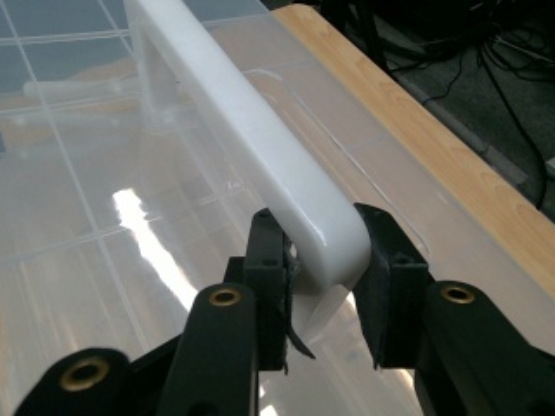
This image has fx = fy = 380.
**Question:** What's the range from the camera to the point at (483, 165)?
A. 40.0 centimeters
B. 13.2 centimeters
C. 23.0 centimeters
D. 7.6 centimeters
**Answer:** A. 40.0 centimeters

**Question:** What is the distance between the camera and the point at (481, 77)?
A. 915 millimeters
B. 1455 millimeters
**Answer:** B. 1455 millimeters

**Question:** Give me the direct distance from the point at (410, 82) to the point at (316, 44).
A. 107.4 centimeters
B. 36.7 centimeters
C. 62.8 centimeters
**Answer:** A. 107.4 centimeters

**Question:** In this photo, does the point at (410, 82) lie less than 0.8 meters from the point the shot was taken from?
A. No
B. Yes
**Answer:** A. No

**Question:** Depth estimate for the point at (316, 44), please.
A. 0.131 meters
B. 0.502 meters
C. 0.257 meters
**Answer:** B. 0.502 meters

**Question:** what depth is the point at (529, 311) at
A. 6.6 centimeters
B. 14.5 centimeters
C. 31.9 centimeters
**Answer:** C. 31.9 centimeters

